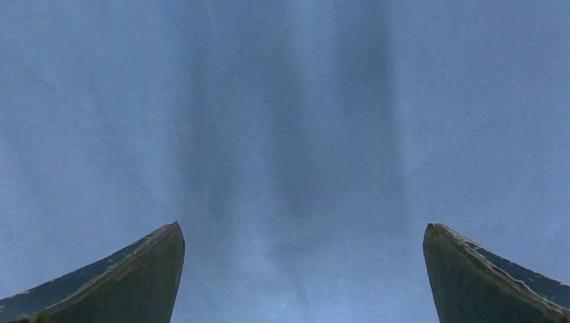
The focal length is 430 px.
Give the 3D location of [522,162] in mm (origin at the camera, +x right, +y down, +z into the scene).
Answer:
(110, 0, 193)

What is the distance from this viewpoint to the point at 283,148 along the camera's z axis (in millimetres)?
174

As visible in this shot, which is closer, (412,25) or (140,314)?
(140,314)

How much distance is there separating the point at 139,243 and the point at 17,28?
0.308ft

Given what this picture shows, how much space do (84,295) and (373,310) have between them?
0.139 metres

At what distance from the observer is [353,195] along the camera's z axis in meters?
0.181

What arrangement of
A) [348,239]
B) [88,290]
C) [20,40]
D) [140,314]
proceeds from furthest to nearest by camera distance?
1. [348,239]
2. [20,40]
3. [140,314]
4. [88,290]

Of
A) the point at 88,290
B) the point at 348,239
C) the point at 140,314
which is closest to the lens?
the point at 88,290

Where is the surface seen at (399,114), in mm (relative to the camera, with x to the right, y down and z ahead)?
(49, -20, 180)

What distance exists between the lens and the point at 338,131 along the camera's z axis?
0.578 ft

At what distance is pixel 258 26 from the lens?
16.6cm

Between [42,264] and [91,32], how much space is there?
0.090 metres

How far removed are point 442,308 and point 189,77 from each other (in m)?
0.121

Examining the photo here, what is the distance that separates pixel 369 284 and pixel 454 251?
77 mm

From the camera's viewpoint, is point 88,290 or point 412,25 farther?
point 412,25

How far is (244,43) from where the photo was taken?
16.7cm

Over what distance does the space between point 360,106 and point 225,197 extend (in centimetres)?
6.6

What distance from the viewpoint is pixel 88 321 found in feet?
0.281

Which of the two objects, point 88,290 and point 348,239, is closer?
point 88,290

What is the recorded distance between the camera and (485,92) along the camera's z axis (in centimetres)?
18.5

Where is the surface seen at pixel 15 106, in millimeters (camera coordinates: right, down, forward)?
(-97, -20, 159)

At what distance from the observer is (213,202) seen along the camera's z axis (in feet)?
0.568

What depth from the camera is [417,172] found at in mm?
184
